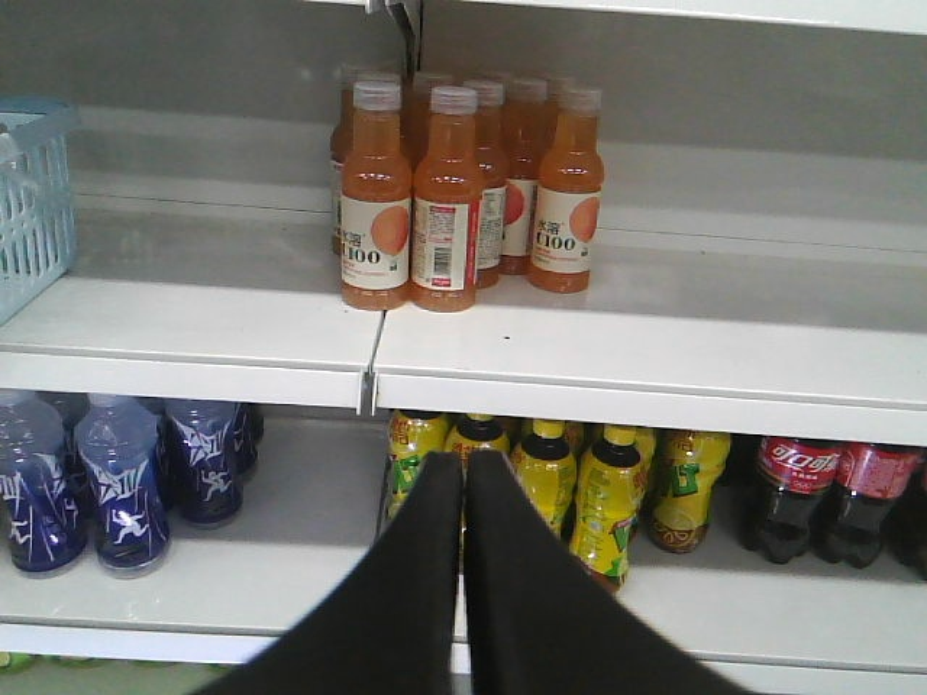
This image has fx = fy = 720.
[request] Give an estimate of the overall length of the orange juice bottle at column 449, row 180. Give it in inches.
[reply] ~7.8 in
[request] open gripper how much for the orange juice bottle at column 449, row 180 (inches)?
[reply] ~2.2 in
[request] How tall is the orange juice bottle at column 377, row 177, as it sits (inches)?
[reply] ~7.6 in
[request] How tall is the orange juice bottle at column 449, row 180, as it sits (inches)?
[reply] ~7.5 in
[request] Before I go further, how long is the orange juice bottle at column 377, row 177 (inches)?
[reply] ~7.9 in
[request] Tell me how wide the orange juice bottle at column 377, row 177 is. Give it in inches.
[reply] ~2.3 in
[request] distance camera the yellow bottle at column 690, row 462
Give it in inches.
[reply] ~30.4 in
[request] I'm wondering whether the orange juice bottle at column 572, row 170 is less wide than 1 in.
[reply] No
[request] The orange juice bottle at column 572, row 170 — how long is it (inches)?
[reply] ~7.8 in
